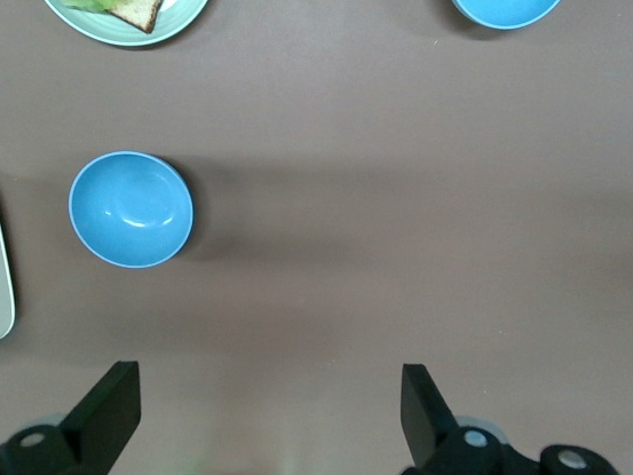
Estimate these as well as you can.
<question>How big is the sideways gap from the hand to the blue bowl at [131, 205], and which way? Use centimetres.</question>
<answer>left: 19.8 centimetres</answer>
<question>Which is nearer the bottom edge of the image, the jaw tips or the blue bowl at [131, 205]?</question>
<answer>the jaw tips</answer>
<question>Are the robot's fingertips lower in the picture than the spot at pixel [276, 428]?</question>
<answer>no</answer>
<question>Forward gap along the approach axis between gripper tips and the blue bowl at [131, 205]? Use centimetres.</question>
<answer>38.1 centimetres</answer>
